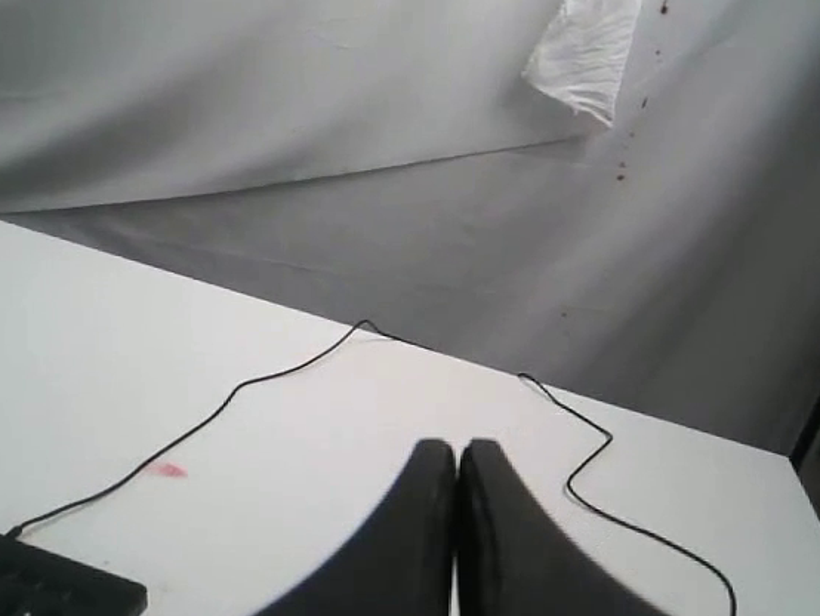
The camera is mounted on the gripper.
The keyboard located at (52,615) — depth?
Depth: 12.7 inches.
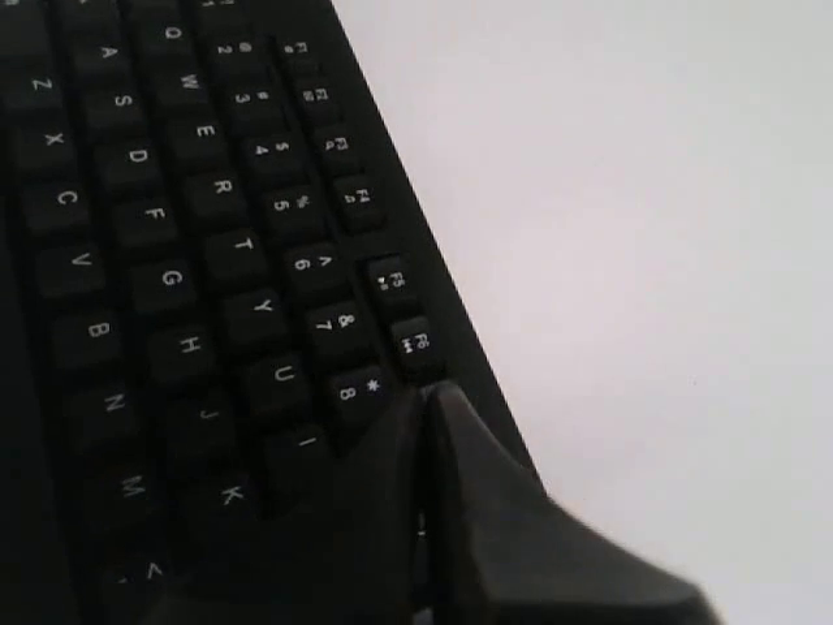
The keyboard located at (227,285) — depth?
Depth: 6.6 inches.
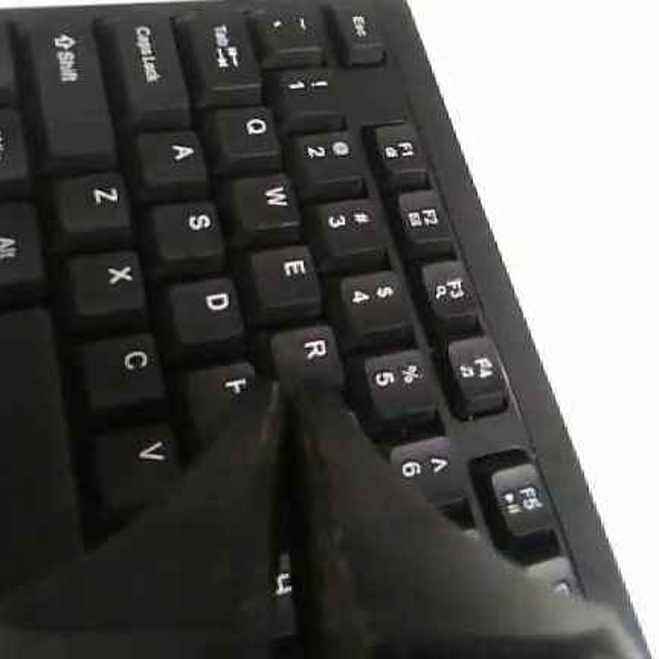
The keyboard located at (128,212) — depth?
Depth: 6.5 inches.
